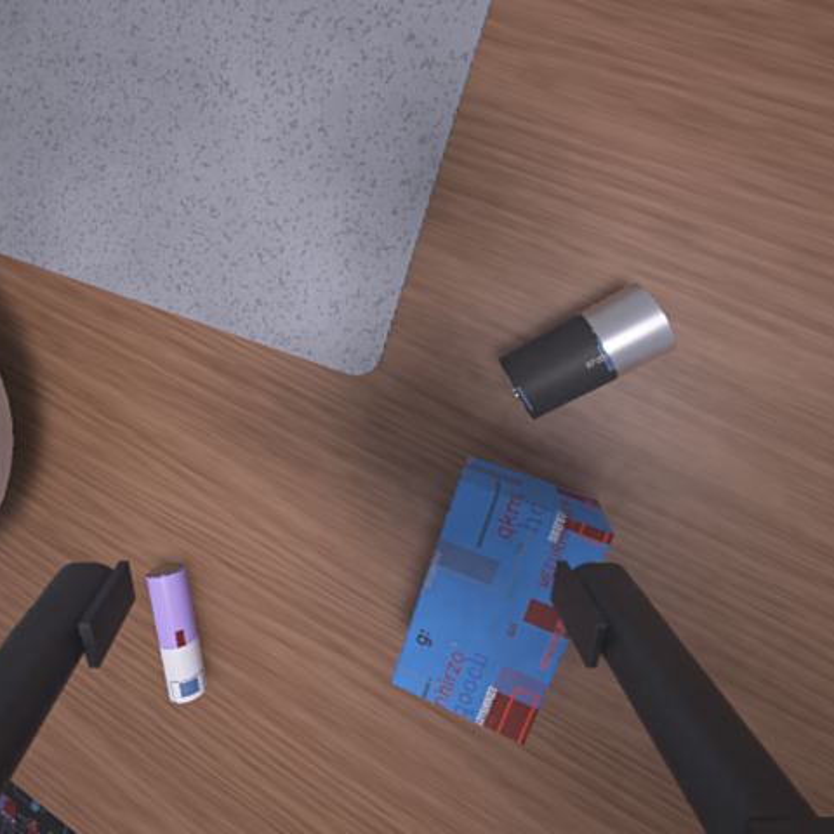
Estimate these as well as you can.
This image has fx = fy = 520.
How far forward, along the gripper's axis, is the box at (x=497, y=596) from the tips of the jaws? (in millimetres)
53 millimetres

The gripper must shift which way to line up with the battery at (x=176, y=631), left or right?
left

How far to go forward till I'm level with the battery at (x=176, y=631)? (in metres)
0.106 metres

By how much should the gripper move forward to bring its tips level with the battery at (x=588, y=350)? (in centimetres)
7.5 centimetres

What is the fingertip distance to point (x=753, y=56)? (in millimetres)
205 millimetres

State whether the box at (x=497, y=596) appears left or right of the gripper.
right

